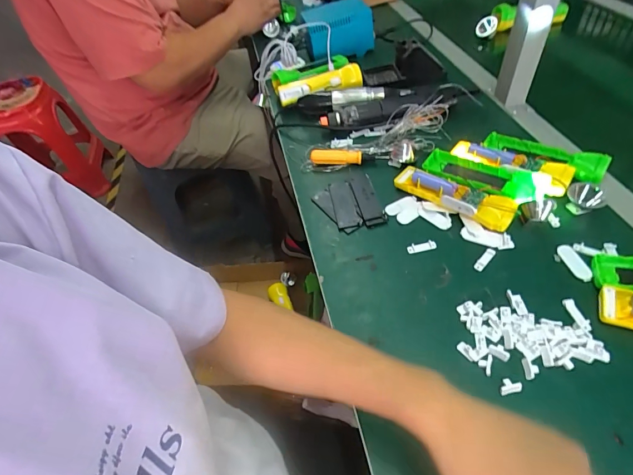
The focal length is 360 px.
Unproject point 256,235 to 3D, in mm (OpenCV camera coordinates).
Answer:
(-255, -9, 1545)

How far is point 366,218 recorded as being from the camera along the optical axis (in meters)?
0.508

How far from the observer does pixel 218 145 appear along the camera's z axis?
3.203 feet

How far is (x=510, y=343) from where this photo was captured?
36.9cm

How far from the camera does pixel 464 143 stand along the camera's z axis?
56.0cm

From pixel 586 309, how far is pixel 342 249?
0.283 m

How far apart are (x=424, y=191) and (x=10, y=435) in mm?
483

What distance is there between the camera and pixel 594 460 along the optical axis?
0.300m

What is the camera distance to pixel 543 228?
467 millimetres

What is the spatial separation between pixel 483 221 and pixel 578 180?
0.498 feet

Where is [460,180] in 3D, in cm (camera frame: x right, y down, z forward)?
(20.4, -8.0, 50.7)

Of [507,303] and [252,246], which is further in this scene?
[252,246]

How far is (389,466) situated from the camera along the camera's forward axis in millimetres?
315

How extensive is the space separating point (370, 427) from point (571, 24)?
133.0 cm

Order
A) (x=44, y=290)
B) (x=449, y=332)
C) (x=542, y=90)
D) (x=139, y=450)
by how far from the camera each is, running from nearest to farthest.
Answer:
1. (x=44, y=290)
2. (x=139, y=450)
3. (x=449, y=332)
4. (x=542, y=90)

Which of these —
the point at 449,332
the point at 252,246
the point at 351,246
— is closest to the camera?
the point at 449,332

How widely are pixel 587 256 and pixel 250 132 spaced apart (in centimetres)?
80.3

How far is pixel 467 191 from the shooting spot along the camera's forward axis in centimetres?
48.1

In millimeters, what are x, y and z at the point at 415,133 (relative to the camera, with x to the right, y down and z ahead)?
(175, -183, 631)

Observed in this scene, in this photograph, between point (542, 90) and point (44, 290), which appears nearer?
point (44, 290)

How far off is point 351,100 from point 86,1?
0.541 metres

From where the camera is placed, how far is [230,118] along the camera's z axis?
3.251 feet

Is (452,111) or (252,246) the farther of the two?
(252,246)
